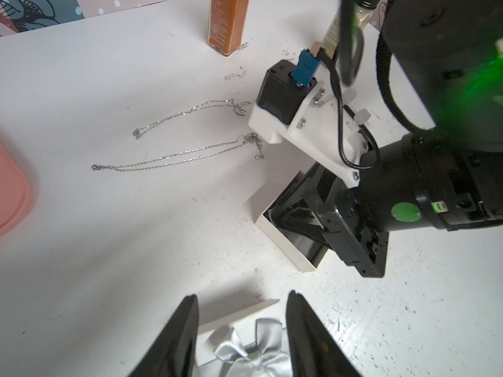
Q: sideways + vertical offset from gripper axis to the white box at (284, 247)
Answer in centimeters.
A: right: 4 cm; down: 7 cm
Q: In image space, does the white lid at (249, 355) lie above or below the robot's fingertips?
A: below
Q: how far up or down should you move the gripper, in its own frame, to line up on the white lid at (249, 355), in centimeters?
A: down: 8 cm
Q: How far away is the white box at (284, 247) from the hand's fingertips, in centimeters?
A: 14 cm
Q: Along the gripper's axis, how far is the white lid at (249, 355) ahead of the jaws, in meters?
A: 0.02 m
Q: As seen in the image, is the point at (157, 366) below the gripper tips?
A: yes
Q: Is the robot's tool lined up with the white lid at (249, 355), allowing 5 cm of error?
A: no
